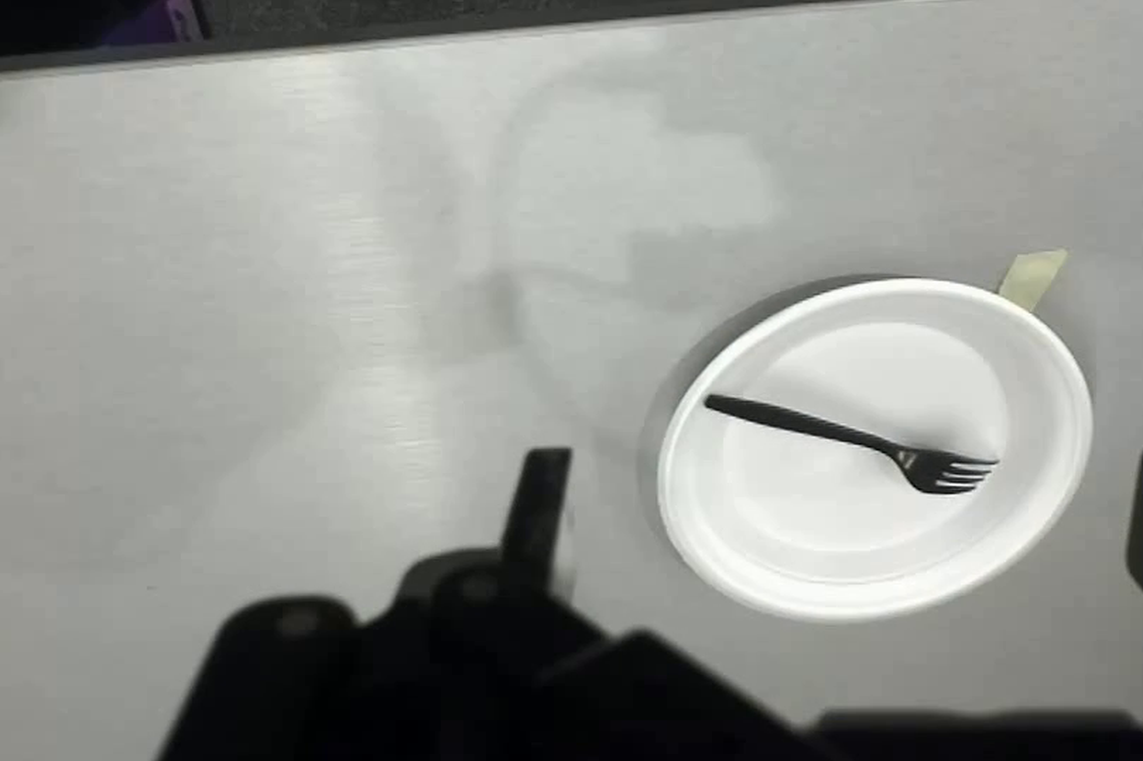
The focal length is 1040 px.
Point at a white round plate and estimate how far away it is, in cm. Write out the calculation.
Position in the image: (844, 596)
Edges: (660, 449), (1090, 449)
Size in pixels = 1090 - 660 = 430 px
Real size ~ 22.2 cm
Distance from the camera = focal length * real size / size in pixels = 1040 * 22.2 / 430 = 53.7 cm
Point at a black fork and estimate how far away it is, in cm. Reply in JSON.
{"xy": [815, 427], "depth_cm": 52.8}
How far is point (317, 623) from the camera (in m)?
0.11
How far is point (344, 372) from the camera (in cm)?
52.1
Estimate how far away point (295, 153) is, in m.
0.46
